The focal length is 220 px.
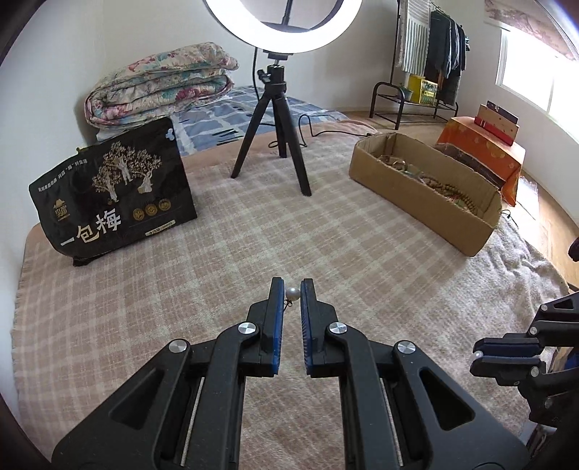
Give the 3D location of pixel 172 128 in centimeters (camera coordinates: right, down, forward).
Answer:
(-13.6, -11.5, 21.4)

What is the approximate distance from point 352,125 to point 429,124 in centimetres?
209.1

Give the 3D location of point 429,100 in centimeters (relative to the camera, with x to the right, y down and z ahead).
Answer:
(143.5, -131.1, 168.1)

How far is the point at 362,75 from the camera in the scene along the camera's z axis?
1681mm

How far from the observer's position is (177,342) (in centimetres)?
6.8

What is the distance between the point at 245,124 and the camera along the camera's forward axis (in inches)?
24.91

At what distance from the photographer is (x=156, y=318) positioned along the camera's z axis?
0.18 metres

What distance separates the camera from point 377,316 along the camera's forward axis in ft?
0.64

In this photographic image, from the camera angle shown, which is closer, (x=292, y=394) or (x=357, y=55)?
(x=292, y=394)

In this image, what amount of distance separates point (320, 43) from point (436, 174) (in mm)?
328

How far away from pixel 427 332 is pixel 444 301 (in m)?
0.05

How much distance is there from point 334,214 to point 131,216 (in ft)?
0.90

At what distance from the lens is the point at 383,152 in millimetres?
413

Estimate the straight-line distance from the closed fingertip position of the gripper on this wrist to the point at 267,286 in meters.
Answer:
0.10

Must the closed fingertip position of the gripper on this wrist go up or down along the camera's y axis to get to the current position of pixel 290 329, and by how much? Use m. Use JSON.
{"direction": "down", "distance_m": 0.058}

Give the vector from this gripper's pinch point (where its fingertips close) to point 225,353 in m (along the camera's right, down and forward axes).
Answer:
(-0.022, 0.008, -0.066)

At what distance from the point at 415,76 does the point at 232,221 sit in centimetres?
233.8

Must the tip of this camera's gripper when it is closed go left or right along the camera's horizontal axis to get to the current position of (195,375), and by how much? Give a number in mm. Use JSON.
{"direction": "left", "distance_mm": 35}

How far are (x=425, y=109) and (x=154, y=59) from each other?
2933 millimetres

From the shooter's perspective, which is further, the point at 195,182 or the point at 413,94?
the point at 413,94

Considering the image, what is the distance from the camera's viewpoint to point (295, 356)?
0.17 meters

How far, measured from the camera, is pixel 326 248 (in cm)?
26.1

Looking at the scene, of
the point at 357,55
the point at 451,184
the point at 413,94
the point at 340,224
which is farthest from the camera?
the point at 413,94

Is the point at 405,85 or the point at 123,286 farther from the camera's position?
the point at 405,85

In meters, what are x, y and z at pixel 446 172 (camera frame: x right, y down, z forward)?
(0.311, -0.111, 0.355)

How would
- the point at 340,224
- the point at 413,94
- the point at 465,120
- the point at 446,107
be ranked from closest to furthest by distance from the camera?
1. the point at 340,224
2. the point at 465,120
3. the point at 413,94
4. the point at 446,107

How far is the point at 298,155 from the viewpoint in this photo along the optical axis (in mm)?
322
